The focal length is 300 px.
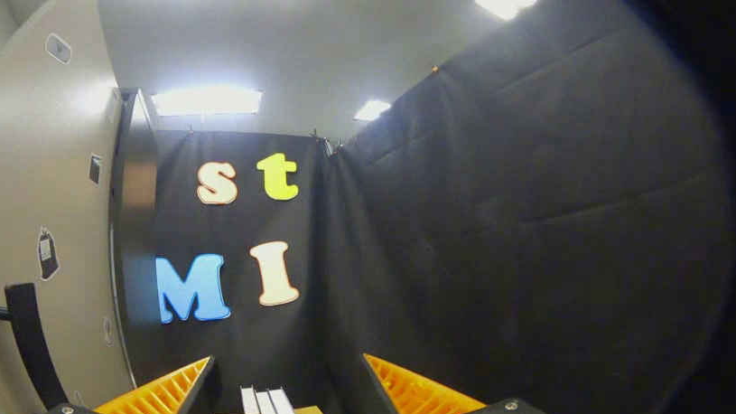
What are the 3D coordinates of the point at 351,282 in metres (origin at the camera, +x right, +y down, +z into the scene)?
(-0.065, 0.388, 1.285)

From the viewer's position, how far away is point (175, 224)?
1090mm

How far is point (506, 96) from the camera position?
27.88 inches

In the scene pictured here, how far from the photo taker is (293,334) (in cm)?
115.0

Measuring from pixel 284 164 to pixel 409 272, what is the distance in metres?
1.07

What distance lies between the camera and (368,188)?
53.76 inches

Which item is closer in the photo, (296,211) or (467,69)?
(467,69)

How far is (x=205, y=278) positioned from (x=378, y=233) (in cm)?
77.4

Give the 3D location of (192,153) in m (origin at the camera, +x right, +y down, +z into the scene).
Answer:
(-0.934, -0.361, 1.354)

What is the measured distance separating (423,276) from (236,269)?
31.33 inches

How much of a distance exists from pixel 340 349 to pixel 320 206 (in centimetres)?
86.4

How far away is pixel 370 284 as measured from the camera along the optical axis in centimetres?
118.9

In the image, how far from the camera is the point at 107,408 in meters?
0.05

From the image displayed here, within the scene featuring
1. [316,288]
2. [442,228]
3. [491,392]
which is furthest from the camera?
[316,288]

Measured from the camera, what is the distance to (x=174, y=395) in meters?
0.08

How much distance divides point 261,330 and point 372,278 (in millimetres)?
544

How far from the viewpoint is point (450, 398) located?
9.0 cm

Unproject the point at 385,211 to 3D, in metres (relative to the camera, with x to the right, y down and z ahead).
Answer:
(0.074, 0.018, 1.227)

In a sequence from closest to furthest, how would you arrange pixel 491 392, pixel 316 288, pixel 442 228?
pixel 491 392 → pixel 442 228 → pixel 316 288

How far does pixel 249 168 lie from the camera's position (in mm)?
1514

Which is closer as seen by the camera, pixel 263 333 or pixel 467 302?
pixel 467 302

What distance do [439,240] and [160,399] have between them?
0.92 meters

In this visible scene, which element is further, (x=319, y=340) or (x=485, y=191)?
(x=319, y=340)
